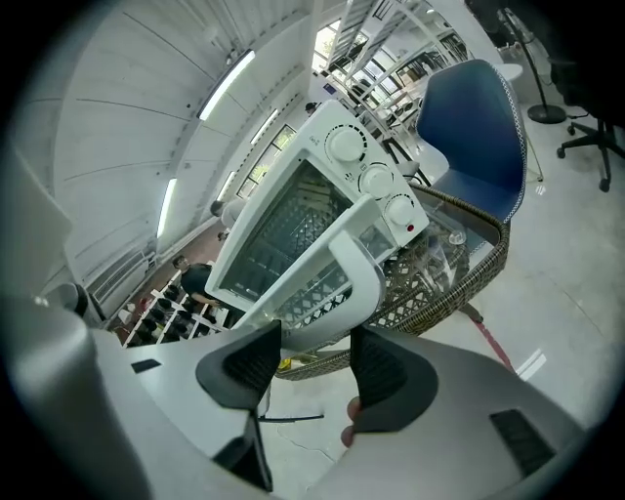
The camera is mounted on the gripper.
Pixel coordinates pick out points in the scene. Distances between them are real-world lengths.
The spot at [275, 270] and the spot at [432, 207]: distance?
roughly 463 mm
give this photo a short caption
gripper on a toaster oven handle
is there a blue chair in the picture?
yes, there's a blue chair near the basket.
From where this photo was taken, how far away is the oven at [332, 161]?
roughly 167 mm
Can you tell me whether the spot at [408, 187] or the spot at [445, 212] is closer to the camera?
the spot at [408, 187]
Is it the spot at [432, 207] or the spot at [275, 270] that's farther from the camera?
the spot at [275, 270]
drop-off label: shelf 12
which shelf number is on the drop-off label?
the label says shelf 12.
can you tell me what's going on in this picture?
a gripper is holding the handle of a white toaster oven that's sitting by a wicker basket, with a blue chair and a bright workspace behind it.
